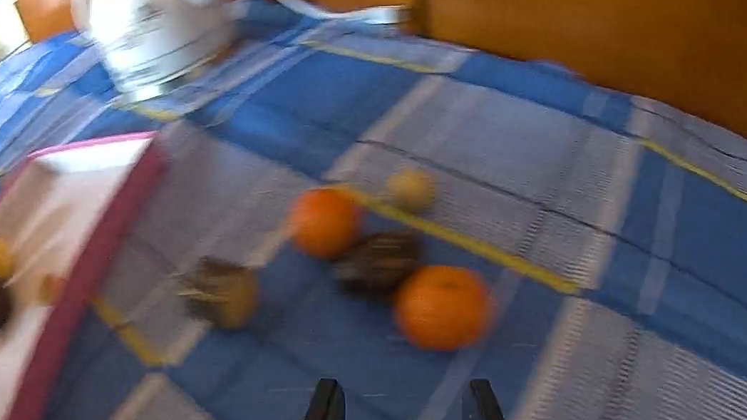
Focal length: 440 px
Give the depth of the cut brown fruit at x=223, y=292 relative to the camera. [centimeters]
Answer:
I'd estimate 20.1 cm.
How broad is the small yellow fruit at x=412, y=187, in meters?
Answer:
roughly 0.029 m
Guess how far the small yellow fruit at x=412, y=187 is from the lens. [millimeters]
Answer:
The camera is 253 mm from the small yellow fruit at x=412, y=187.
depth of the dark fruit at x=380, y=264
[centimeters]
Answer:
20.7 cm.
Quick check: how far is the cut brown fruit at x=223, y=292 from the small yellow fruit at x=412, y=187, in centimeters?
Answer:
Roughly 12.2 cm.
